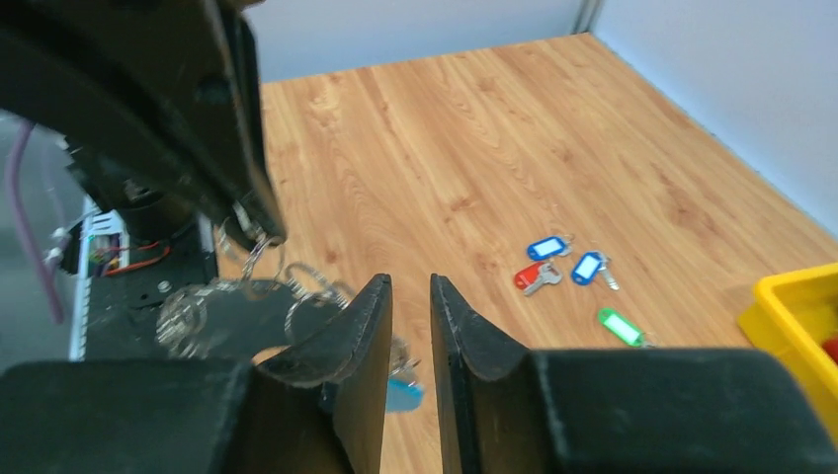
Viewing the camera frame correctly, on which side of the gripper is the green tag at (612, 320), left or right?
[A] left
[B] right
Answer:
B
If the key at (548, 274) were pushed farther away from the gripper in the camera view, which side of the gripper would it end up on, left or right?
[A] right
[B] left
Answer:
A
Taking min over x of the image's centre point and the green tag at (612, 320), which would be picked, the centre or the object?
[A] the object
[B] the centre
Answer:
B
